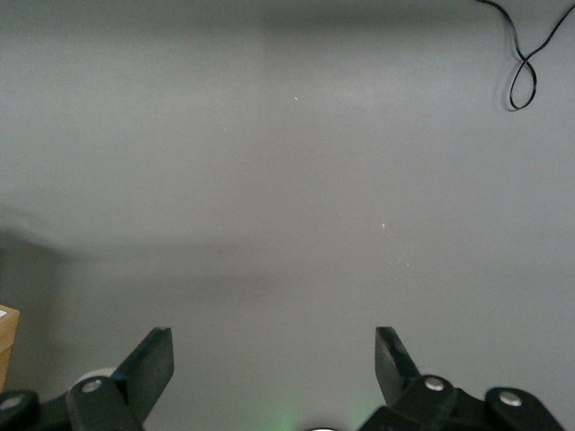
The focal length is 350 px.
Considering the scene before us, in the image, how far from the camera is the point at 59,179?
1.980 ft

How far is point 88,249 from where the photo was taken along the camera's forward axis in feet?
2.068

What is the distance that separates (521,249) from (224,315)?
21.45 inches

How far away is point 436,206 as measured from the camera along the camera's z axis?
59.0 cm

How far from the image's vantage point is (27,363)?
688mm

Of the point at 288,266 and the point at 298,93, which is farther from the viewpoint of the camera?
the point at 288,266

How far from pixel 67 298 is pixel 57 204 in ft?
0.599

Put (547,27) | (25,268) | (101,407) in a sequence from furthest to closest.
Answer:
(25,268)
(547,27)
(101,407)

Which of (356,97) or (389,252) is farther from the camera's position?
(389,252)

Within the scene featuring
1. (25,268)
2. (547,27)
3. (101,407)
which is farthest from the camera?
(25,268)

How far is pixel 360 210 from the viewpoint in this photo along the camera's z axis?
23.48 inches

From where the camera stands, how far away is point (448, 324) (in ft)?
2.093

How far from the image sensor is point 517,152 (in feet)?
1.856

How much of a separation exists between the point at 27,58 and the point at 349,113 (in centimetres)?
53.3

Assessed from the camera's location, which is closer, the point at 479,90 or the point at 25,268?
the point at 479,90

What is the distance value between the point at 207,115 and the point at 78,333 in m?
0.491

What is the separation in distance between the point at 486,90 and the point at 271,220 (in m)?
0.405

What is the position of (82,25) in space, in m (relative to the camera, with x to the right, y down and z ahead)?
(-0.330, -0.305, 0.548)

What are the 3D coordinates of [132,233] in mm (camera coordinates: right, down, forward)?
(-282, 29, 620)

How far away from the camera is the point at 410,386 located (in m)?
0.108

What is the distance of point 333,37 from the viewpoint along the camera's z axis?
0.538 metres

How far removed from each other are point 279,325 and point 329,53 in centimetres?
47.9

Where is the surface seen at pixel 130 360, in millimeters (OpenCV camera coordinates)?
(-56, 50, 121)
